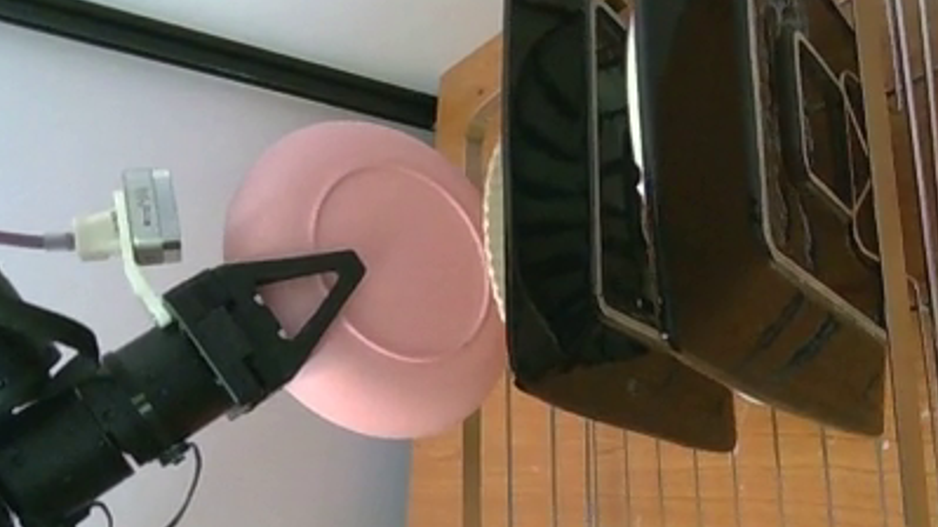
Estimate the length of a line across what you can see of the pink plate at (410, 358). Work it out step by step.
Actual size ~ 18.6 cm
Edges: (306, 130), (448, 426)
Apparent size = sqrt((448 - 306)**2 + (426 - 130)**2) = 328 px
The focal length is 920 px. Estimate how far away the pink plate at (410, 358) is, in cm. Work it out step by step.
Depth = focal length * actual size / apparent size = 920 * 18.6 / 328 = 52.2 cm
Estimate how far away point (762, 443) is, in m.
0.518
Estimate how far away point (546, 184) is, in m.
0.357
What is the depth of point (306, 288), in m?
0.488
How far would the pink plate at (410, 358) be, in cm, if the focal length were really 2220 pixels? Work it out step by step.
Depth = focal length * actual size / apparent size = 2220 * 18.6 / 328 = 125.9 cm
